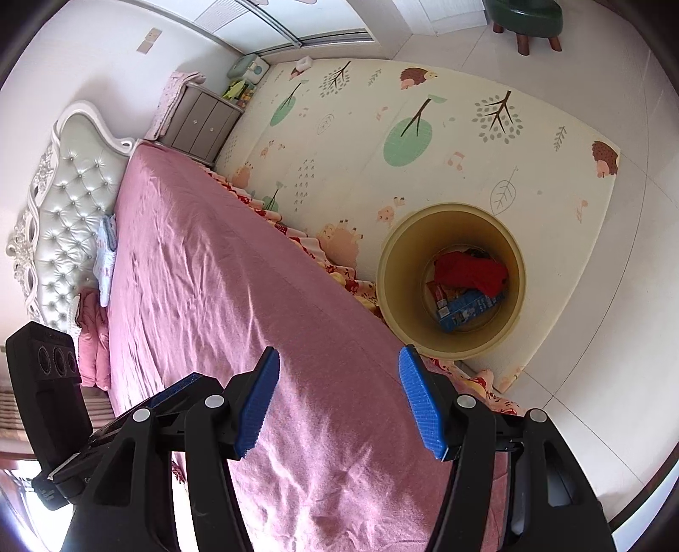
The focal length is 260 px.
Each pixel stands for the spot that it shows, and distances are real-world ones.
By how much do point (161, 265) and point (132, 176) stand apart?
1.013 metres

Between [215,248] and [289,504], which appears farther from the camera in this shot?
[215,248]

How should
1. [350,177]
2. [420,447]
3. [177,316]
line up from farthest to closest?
1. [350,177]
2. [177,316]
3. [420,447]

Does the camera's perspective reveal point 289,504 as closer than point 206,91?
Yes

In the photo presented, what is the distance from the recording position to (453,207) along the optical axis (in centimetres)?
43.1

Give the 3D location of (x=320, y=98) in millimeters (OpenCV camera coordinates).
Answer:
(-82, -878, 996)

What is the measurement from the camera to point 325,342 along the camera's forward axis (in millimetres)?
324

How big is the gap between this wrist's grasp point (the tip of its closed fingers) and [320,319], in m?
0.237

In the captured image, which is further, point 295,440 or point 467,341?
point 467,341

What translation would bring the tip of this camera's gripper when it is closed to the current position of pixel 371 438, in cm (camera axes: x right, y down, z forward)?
(3.3, 11.8, 10.0)

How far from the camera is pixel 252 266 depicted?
40.3 cm

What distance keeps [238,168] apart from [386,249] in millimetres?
1151

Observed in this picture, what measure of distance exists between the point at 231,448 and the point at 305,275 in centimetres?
41.9

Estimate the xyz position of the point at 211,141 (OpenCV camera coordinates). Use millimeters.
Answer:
(-810, -923, 1340)

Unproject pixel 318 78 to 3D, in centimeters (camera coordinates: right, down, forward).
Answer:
(-9.8, -105.3, 101.9)

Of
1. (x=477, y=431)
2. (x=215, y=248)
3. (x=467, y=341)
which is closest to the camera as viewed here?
(x=477, y=431)

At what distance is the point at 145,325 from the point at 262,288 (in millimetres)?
498

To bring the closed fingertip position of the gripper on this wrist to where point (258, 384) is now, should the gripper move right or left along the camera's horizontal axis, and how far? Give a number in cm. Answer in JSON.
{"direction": "left", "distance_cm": 3.2}

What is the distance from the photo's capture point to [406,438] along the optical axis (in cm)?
23.3

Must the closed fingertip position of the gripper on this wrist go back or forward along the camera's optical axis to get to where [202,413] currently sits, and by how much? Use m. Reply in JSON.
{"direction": "back", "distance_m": 0.061}

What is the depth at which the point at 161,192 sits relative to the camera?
615 millimetres

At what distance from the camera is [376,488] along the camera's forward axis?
20.4cm

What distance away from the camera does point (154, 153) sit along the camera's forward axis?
0.960 m

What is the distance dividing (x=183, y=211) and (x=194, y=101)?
3.912 ft

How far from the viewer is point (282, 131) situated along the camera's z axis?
1.105 meters

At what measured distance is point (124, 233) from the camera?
3.085ft

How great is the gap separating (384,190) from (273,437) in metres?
0.759
